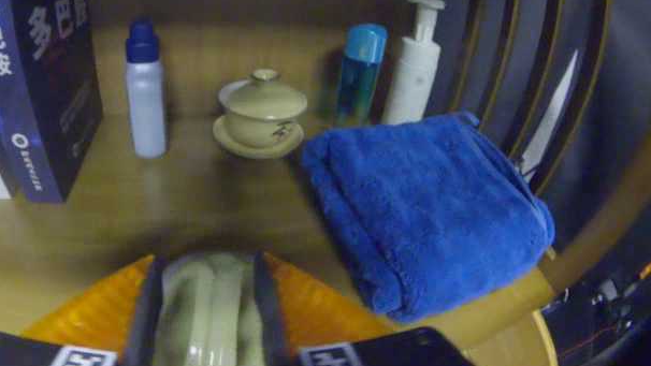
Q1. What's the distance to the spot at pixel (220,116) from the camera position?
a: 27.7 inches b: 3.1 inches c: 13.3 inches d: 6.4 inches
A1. c

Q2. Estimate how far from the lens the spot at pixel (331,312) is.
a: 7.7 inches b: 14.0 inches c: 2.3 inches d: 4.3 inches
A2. d

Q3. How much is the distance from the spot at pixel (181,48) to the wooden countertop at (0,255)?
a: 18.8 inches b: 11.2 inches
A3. b

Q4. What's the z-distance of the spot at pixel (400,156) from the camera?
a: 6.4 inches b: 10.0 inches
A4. b

